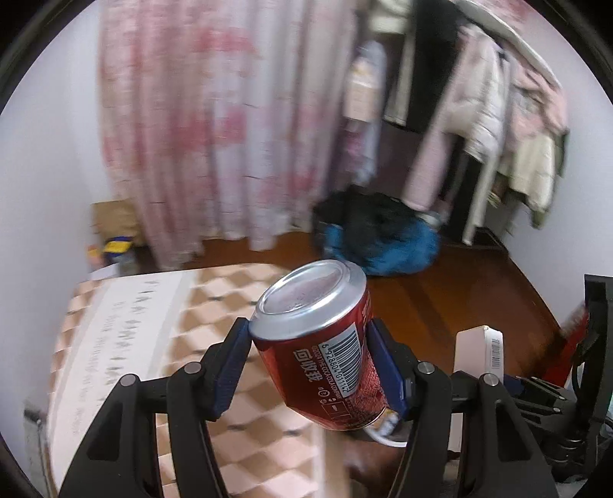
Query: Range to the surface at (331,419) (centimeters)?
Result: 10.9
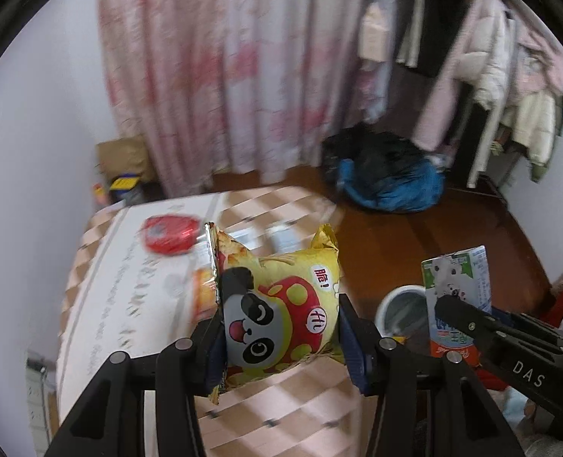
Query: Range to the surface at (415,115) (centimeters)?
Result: 115.3
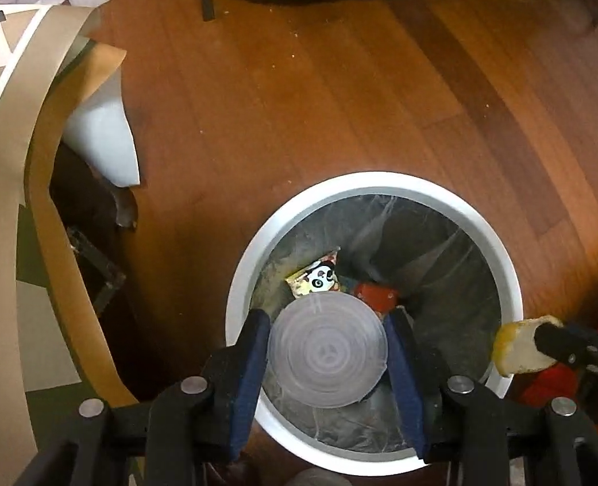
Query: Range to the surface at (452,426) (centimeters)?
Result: 6.6
